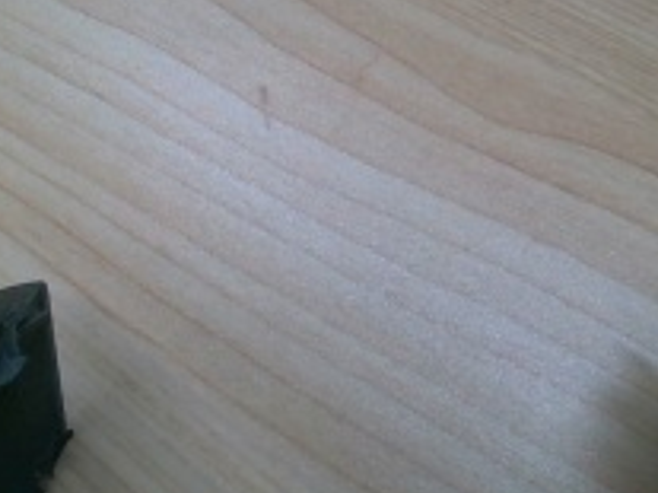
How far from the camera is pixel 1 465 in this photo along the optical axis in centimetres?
7.1

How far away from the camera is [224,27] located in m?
0.136

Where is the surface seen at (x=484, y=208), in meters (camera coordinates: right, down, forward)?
(0.026, -0.006, 0.117)

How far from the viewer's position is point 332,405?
0.334 feet

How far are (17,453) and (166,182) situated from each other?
5.6 centimetres

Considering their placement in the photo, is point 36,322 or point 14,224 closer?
point 36,322

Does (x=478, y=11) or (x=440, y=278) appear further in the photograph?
(x=478, y=11)

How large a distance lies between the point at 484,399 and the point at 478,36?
7.2 centimetres

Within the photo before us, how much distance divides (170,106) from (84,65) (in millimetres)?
20

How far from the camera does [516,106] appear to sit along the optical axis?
12.8 centimetres

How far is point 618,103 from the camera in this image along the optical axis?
0.128 m

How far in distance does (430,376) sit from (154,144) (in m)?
0.063

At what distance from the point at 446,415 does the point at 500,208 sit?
0.121ft

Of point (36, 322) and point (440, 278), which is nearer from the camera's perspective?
point (36, 322)

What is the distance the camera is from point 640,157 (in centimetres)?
12.3

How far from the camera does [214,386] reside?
0.103 m

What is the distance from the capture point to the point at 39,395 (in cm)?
8.0

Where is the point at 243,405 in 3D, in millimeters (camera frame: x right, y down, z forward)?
(-13, 24, 102)

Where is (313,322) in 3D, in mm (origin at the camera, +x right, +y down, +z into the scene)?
(-3, 12, 108)

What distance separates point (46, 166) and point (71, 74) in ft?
0.068

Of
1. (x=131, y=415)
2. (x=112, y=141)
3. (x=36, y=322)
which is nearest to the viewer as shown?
(x=36, y=322)

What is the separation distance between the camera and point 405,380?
0.341 feet

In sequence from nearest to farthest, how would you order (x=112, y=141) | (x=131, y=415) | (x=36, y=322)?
(x=36, y=322), (x=131, y=415), (x=112, y=141)
